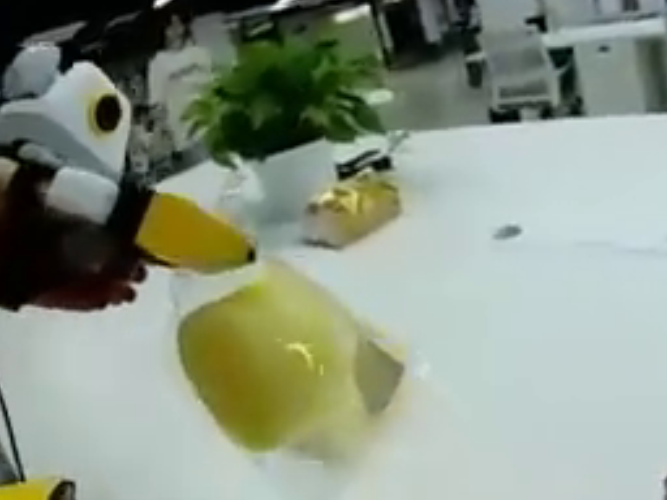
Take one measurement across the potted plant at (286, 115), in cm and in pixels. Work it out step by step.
Actual size ≈ 26.1 cm
Edges: (242, 159), (346, 56)
Size in the image = √((346 - 242)² + (159 - 56)²) = 146 px
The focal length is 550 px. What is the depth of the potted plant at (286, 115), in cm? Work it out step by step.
Distance = focal length · actual size / size in the image = 550 · 26.1 / 146 = 98.3 cm
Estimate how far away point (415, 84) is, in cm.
576.8
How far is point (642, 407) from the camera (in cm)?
33.7
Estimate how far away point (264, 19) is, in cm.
564.9
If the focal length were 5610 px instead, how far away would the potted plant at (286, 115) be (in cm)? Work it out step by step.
Distance = focal length · actual size / size in the image = 5610 · 26.1 / 146 = 1002.9 cm
